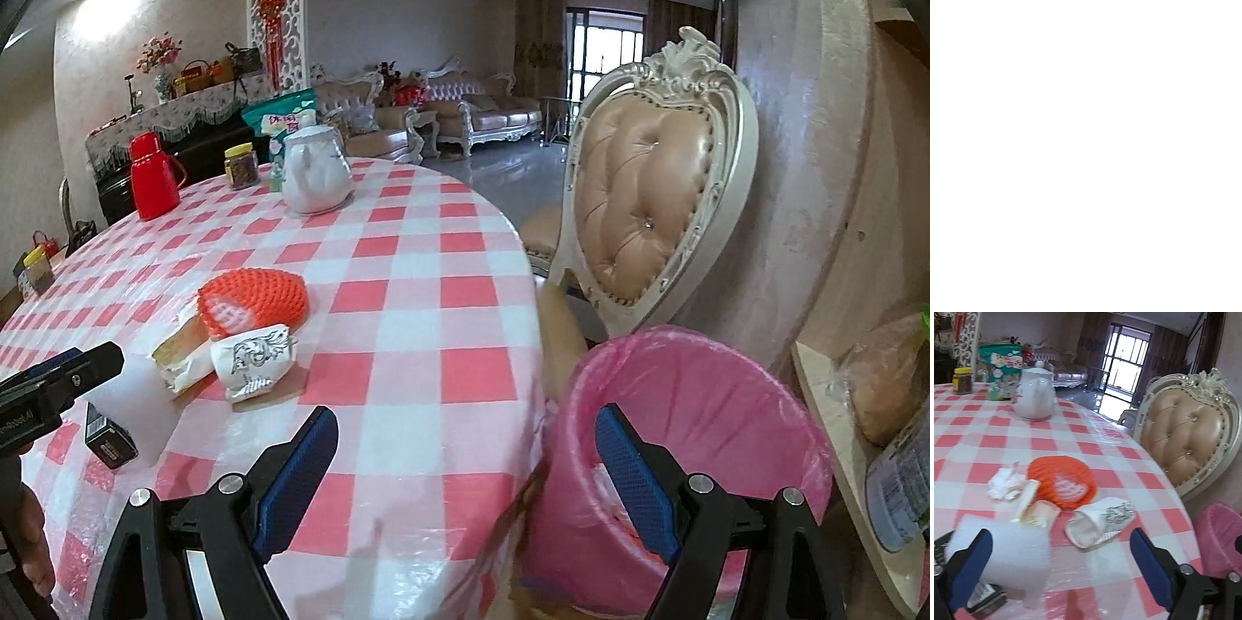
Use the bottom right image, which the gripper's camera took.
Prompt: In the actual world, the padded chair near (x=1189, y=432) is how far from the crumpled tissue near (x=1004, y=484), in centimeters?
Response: roughly 62.8 centimeters

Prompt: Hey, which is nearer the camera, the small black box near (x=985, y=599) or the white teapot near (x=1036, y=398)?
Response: Closer: the small black box

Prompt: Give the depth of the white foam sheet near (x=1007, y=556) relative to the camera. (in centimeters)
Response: 13.0 centimeters or so.

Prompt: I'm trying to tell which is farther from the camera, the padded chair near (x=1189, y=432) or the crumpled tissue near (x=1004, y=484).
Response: That would be the padded chair.

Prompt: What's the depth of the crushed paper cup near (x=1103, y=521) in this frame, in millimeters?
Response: I'd estimate 207 millimeters.

